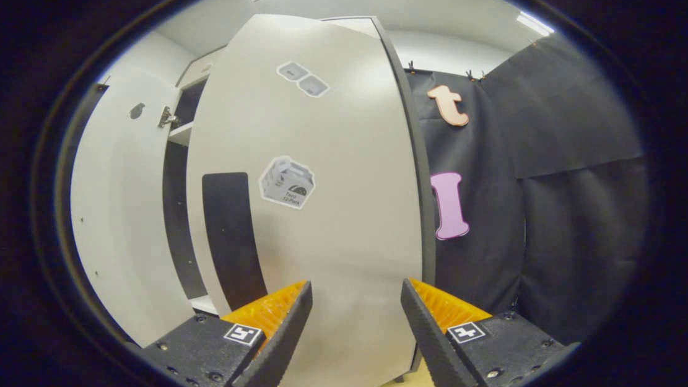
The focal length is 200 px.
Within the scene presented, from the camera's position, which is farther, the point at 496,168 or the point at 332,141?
the point at 496,168

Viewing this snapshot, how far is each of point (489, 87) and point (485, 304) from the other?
1347 mm

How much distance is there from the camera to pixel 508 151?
721 mm

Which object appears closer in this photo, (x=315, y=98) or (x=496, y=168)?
(x=315, y=98)

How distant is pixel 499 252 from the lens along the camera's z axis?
0.683 m

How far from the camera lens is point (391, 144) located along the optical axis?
24.5 cm

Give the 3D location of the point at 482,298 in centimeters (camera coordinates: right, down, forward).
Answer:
(68.8, 58.1, 67.0)

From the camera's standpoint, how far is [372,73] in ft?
0.819

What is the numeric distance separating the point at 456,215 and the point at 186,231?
3.023ft

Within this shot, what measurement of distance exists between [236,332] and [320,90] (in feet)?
0.927

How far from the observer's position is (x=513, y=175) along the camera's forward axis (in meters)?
0.702

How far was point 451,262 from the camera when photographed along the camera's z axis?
0.717 meters

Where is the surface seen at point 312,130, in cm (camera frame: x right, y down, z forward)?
(-3.7, -8.5, 22.2)

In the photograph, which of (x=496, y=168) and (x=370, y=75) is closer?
(x=370, y=75)

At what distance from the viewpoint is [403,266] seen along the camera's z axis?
0.239m

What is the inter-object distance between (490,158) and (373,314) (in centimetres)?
92.1

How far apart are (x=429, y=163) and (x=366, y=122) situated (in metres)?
0.630

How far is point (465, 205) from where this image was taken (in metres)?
0.733

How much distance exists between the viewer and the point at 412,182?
24.7 centimetres

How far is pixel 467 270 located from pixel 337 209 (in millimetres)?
821

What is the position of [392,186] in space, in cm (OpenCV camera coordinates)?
(6.1, -1.0, 24.2)
